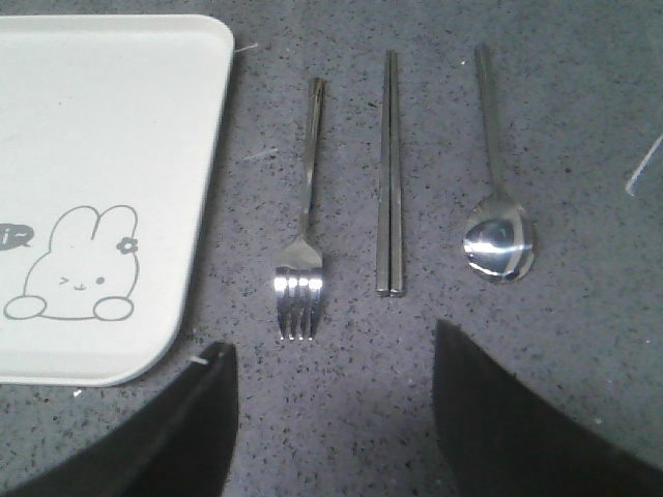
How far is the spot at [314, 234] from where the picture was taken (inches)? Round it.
11

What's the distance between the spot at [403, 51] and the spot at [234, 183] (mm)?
156

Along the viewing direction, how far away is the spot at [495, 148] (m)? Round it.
0.31

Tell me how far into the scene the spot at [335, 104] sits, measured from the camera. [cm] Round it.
33

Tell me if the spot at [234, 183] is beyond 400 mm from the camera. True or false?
False.

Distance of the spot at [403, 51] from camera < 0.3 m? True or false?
False.

